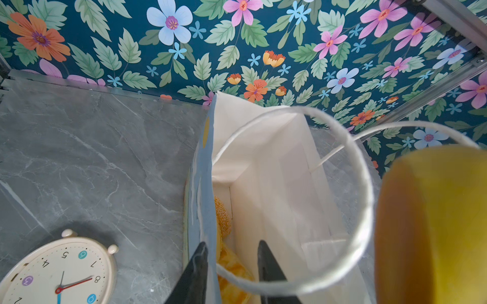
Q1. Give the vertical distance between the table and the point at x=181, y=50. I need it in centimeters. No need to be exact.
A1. Around 13 centimeters.

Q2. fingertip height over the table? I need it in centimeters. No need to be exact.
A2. Around 28 centimeters.

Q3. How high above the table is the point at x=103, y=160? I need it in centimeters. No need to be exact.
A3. Around 0 centimeters.

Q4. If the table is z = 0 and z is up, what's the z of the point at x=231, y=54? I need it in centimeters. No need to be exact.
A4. Around 15 centimeters.

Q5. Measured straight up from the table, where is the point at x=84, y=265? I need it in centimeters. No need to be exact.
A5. Around 3 centimeters.

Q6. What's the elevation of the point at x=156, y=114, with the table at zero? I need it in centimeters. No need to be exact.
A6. Around 0 centimeters.

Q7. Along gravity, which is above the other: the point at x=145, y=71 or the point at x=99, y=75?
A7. The point at x=145, y=71.

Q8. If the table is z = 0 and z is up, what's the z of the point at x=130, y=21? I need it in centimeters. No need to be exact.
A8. Around 16 centimeters.

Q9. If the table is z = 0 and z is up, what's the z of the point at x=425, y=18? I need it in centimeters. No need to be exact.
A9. Around 36 centimeters.

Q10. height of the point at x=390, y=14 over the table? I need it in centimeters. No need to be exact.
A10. Around 34 centimeters.

